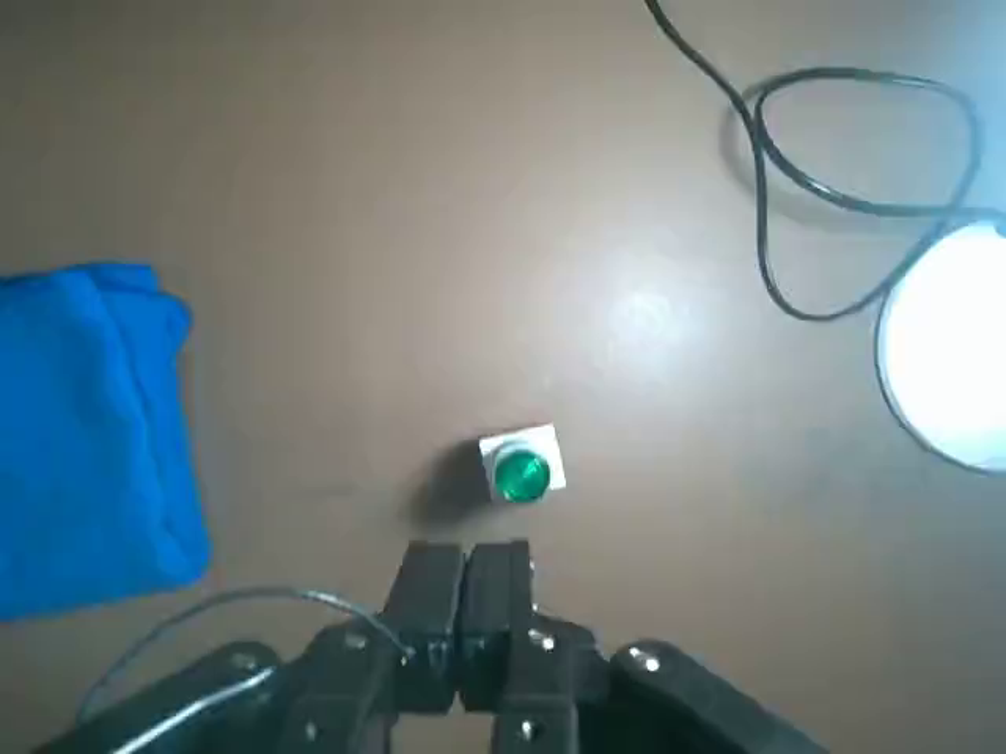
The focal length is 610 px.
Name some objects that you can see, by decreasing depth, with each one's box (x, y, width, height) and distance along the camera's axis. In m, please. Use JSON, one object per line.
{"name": "round white lamp", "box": [876, 223, 130, 250], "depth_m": 0.320}
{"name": "blue cloth", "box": [0, 264, 211, 355], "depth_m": 0.311}
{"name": "green push button", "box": [494, 448, 58, 55], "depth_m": 0.258}

